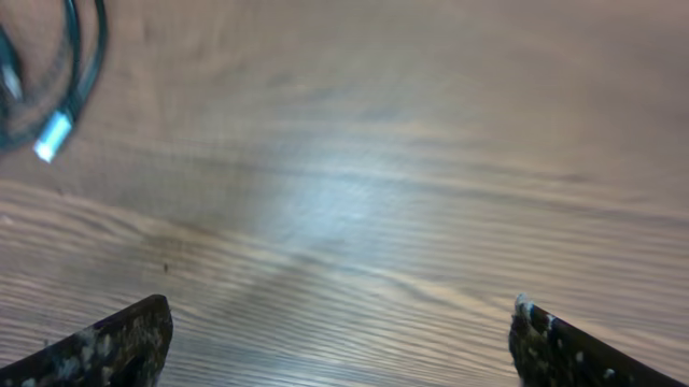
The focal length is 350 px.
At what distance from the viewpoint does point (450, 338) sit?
267mm

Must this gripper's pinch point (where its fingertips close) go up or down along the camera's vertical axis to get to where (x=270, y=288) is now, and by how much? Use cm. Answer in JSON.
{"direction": "down", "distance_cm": 3.1}

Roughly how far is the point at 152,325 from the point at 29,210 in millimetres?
190

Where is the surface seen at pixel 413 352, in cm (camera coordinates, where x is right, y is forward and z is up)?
(5.1, 26.0, -11.7)

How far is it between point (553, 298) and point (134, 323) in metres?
0.31

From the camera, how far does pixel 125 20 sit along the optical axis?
23.0 centimetres

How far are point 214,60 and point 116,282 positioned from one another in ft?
0.52

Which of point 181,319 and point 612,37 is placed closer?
point 181,319

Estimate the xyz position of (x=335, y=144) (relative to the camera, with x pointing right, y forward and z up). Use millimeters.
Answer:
(-7, 257, 37)

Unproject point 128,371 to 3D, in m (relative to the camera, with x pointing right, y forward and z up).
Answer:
(-0.050, 0.080, -0.041)

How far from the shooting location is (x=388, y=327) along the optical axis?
0.26m

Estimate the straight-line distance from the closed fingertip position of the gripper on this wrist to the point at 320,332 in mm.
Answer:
163

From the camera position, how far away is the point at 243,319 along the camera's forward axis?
0.767ft

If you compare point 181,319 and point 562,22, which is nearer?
point 181,319

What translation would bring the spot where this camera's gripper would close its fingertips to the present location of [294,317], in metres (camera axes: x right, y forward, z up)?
(-0.034, 0.146, -0.051)

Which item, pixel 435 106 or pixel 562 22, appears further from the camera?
pixel 562 22

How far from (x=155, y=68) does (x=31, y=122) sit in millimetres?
79

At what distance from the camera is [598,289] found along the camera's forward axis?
0.989ft

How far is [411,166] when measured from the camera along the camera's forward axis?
270 mm

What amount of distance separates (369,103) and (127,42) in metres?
0.17

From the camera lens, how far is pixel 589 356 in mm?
67

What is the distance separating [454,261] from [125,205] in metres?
0.24

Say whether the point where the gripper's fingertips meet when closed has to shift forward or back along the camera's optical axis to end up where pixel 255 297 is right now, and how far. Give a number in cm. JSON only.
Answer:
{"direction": "forward", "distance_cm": 14.1}

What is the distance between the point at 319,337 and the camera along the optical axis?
24.4cm

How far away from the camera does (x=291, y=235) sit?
0.24 m

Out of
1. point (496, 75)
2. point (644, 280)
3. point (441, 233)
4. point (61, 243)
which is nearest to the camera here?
point (61, 243)

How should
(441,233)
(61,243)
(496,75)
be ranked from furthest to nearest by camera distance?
(496,75)
(441,233)
(61,243)
